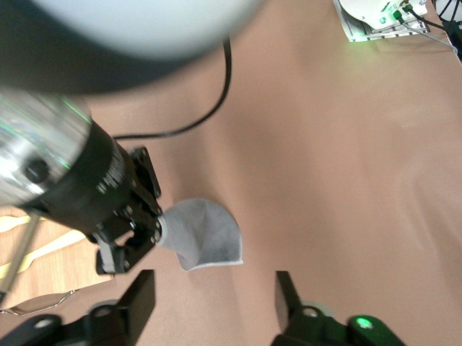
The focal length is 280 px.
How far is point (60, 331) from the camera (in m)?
0.103
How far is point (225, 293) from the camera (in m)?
0.498
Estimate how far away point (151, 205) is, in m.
0.277
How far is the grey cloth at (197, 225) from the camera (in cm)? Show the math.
Actual size ≈ 12.4 cm
Opposite edges: (194, 199), (202, 266)
Size in the image = √((202 − 194)² + (266 − 199)²) = 67 px
Depth = focal length × actual size ÷ size in the image = 280 × 12.4 ÷ 67 = 51.8 cm
